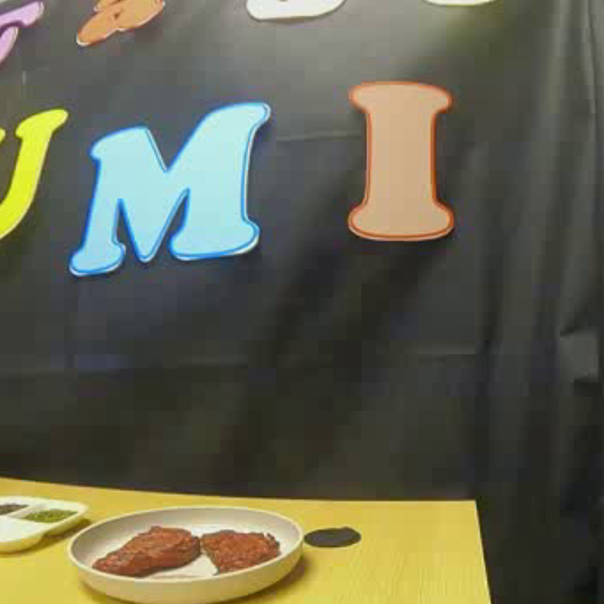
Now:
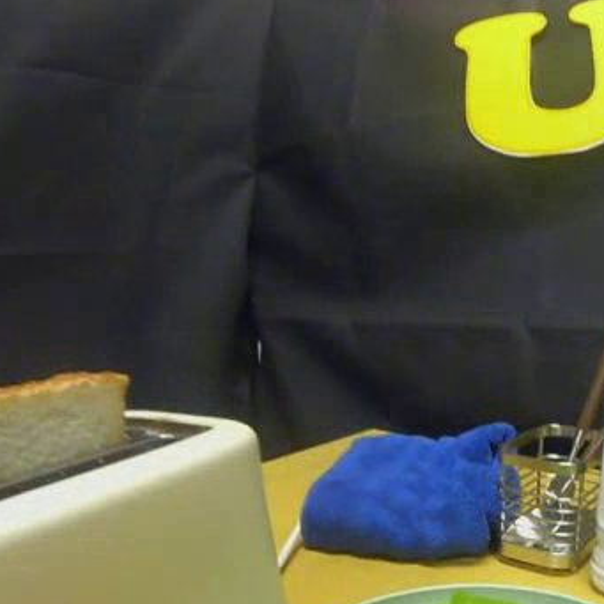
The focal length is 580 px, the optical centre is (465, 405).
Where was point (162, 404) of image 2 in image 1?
hidden
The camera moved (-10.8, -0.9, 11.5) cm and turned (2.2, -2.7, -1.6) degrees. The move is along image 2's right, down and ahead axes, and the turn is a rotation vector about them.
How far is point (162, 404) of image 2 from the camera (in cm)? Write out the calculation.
Match in image 1: hidden, so can't triangulate
Estimated depth: about 96.1 cm
